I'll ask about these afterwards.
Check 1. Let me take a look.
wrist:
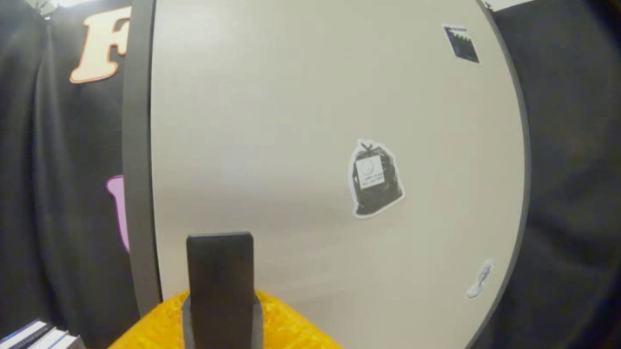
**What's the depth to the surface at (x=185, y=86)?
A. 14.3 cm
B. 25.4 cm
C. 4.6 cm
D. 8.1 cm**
A

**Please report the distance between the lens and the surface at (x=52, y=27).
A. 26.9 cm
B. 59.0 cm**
B

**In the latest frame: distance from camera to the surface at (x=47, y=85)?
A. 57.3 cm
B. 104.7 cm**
A

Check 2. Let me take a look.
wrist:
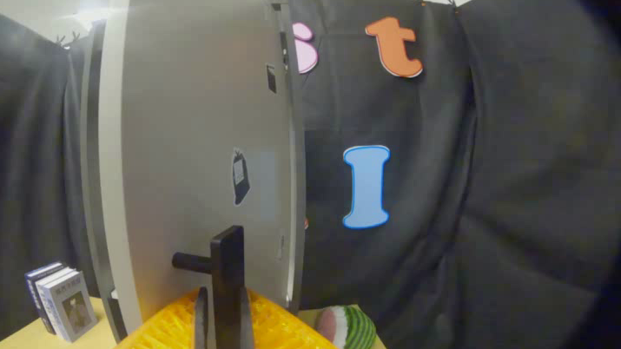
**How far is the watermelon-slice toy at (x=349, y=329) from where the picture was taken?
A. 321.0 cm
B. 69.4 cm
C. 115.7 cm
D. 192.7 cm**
B

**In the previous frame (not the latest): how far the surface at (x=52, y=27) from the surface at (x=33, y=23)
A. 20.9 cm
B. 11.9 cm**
B

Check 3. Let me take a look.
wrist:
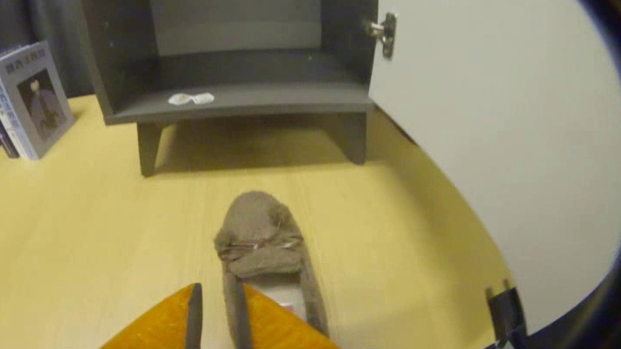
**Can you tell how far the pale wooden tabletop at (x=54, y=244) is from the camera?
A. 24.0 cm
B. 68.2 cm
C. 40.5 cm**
A

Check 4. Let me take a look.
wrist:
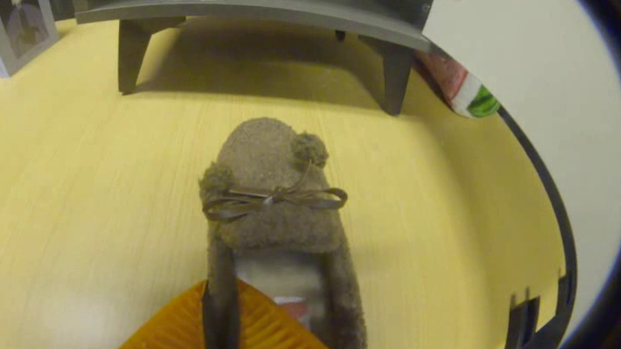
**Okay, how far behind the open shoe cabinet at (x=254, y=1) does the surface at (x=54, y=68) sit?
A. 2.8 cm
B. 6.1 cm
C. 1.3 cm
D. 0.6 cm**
B

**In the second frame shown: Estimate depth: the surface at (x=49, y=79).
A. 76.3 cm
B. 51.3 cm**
A

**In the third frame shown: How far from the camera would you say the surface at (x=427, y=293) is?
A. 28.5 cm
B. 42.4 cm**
A

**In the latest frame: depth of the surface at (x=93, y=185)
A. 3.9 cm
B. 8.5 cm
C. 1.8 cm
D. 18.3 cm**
D

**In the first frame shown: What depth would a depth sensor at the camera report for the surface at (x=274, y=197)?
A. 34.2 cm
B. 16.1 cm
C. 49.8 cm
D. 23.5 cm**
B

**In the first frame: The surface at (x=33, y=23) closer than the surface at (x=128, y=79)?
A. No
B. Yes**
A

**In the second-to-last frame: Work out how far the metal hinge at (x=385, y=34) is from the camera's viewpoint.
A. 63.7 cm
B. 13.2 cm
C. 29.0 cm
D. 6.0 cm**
C

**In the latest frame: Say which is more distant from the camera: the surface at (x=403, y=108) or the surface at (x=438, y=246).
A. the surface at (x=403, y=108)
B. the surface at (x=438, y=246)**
A

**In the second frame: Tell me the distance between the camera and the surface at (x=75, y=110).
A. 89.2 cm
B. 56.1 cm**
A

